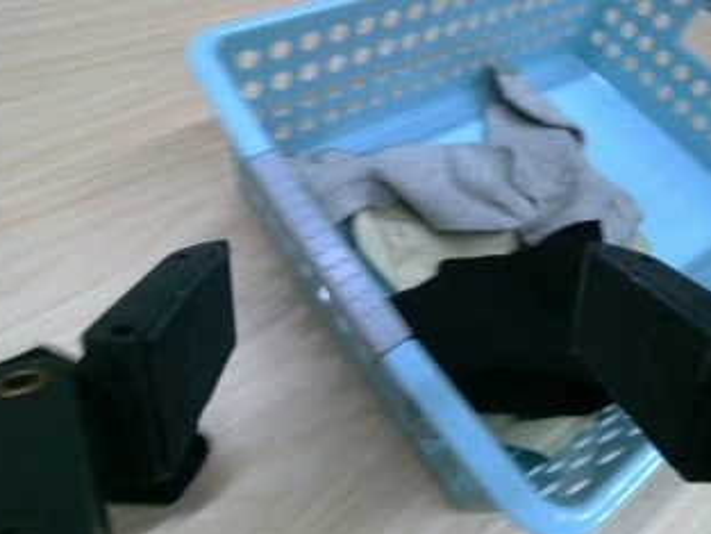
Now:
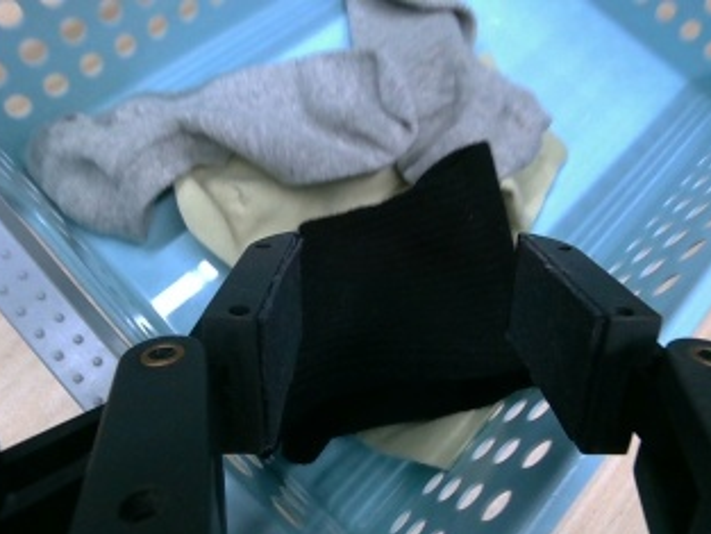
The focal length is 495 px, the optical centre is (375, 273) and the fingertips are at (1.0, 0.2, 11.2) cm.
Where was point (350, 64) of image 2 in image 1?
[488, 154]
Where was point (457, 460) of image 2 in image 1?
[559, 452]
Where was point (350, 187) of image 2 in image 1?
[481, 241]
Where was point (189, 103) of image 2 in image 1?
[371, 160]
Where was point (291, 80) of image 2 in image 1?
[442, 158]
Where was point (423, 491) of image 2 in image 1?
[532, 472]
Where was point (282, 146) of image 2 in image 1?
[441, 200]
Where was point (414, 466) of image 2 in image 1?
[525, 452]
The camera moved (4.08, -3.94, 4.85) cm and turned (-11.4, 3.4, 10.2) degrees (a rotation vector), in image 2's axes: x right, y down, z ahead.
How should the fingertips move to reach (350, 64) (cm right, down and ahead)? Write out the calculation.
Match in image 1: (488, 154)
Lens distortion: small
Corrected for the turn = (488, 154) rotated by (11.4, -3.4, -10.2) degrees = (431, 28)
Disparity in x = 431 - 350 = 81 px
Pixels from centre = 431 - 375 = 56 px
Depth = (focal length · move right - pixels from centre · move ahead) / disparity = (495 · 4.08 - 56 · 4.85) / 81 = (2019.6 - 271.6) / 81 = 1748 / 81 = 21.6 cm
Right of the camera = (x - centre x) · depth / focal length = (350 - 375) · 21.6 / 495 = -1.1 cm
Down from the camera = (y - centre y) · depth / focal length = (64 - 273) · 21.6 / 495 = -9.1 cm
Offset = (right, down, depth) - fingertips = (-1.1, -9.1, 21.6) - (1.0, 0.2, 11.2) = (-2.1, -9.3, 10.4) cm
Would closing now pinch that exact spot? no
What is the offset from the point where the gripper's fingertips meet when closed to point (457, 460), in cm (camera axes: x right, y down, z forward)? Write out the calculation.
Match in image 1: (559, 452)
Lens distortion: small
Corrected for the turn = (559, 452) rotated by (11.4, -3.4, -10.2) degrees = (538, 315)
Disparity in y = 315 - 460 = -145 px
Pixels from centre = 315 - 273 = 42 px
Depth = (focal length · move down - pixels from centre · move ahead) / disparity = (495 · (-3.94) - 42 · 4.85) / (-145) = (-1950.3 - 203.7) / (-145) = -2154 / (-145) = 14.9 cm
Right of the camera = (x - centre x) · depth / focal length = (457 - 375) · 14.9 / 495 = 2.5 cm
Down from the camera = (y - centre y) · depth / focal length = (460 - 273) · 14.9 / 495 = 5.6 cm
Offset = (right, down, depth) - fingertips = (2.5, 5.6, 14.9) - (1.0, 0.2, 11.2) = (1.5, 5.4, 3.7) cm
Would closing now pinch that exact spot? no
